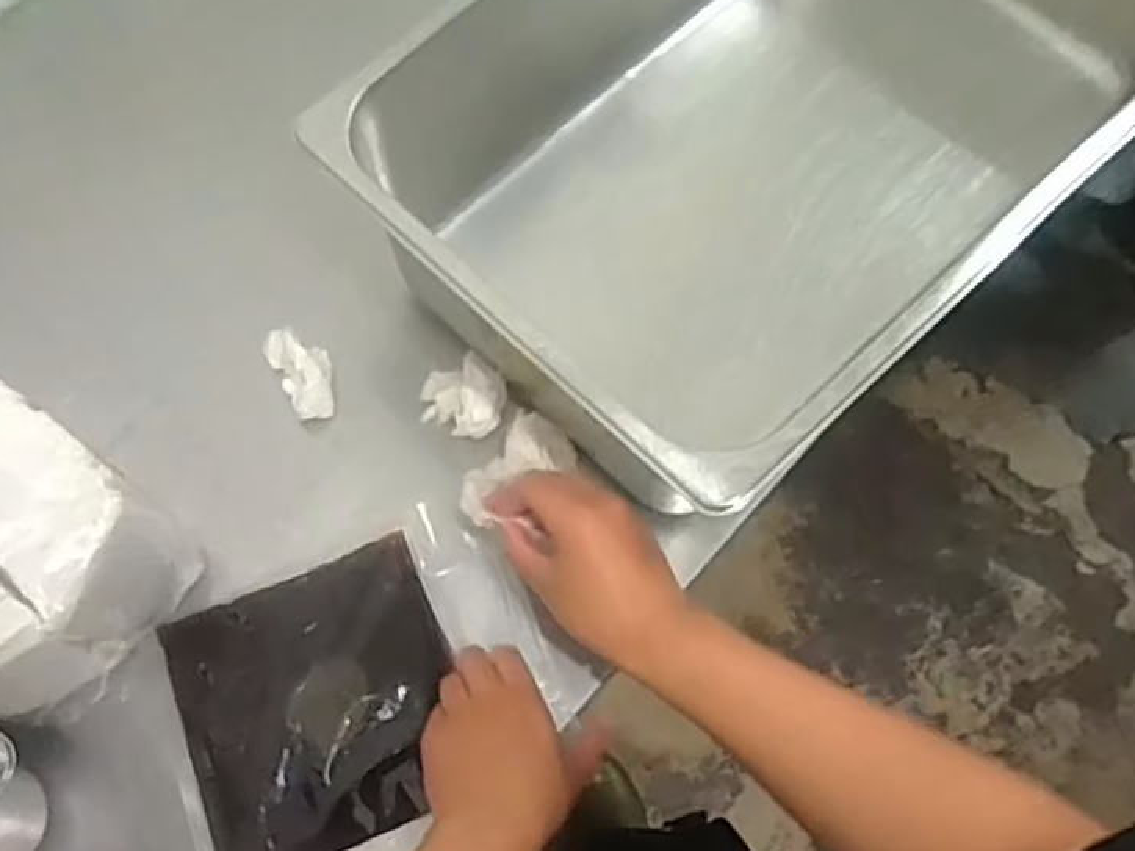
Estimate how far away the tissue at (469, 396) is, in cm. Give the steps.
Opposite edges: (472, 351), (472, 440)
Real size ≈ 5.8 cm
Apparent size = 440 − 351 = 89 px
Focal length ≈ 970 px
Depth = focal length × real size ÷ apparent size = 970 × 5.8 ÷ 89 = 63.2 cm
